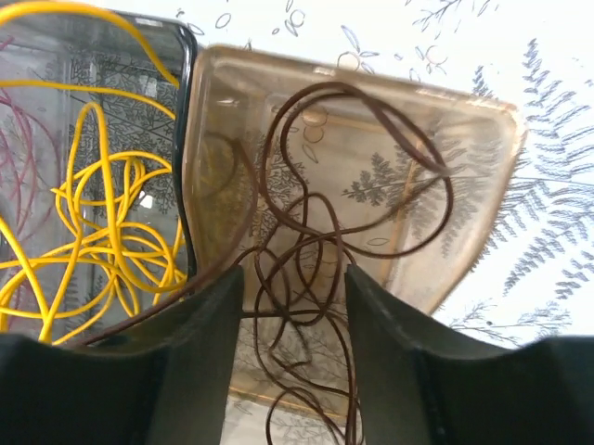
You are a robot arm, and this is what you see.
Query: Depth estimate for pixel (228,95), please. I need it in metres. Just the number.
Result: 0.118
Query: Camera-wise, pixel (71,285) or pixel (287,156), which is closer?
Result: pixel (287,156)
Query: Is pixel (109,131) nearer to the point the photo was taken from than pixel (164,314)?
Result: no
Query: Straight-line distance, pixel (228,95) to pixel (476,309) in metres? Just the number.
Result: 0.136
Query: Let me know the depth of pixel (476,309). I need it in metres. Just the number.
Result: 0.161
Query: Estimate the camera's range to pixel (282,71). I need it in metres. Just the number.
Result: 0.095
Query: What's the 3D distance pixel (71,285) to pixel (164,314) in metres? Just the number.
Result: 0.128
